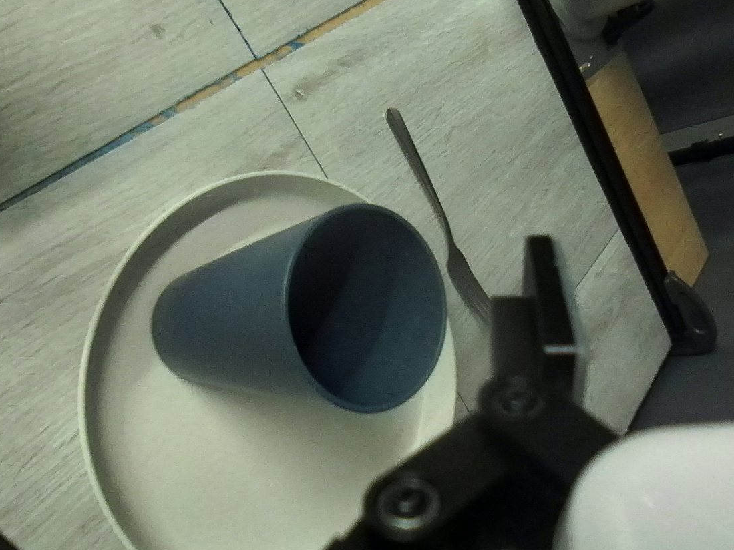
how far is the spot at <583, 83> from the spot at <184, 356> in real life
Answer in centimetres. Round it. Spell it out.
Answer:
forty-eight centimetres
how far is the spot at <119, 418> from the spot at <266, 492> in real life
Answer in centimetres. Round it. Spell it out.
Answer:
ten centimetres
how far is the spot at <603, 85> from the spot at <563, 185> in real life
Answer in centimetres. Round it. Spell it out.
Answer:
fifteen centimetres
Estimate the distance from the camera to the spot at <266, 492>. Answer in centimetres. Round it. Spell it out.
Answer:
forty-four centimetres
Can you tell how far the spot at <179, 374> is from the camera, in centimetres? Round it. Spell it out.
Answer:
forty centimetres
